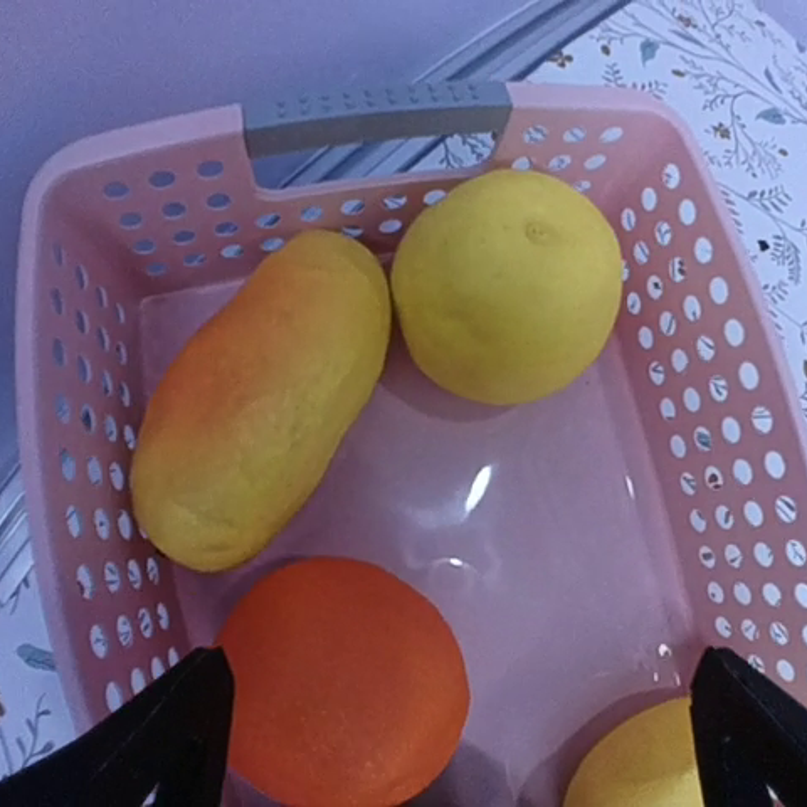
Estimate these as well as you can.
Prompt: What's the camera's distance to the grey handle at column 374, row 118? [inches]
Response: Looks like 5.8 in.

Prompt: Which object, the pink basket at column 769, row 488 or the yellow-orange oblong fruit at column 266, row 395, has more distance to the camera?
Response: The pink basket is deeper.

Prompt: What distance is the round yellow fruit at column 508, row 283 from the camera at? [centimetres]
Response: Around 15.6 cm.

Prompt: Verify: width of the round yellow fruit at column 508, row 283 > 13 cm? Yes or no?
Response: No

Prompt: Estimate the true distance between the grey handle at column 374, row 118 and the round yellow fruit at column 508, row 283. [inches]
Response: It's about 2.4 in.

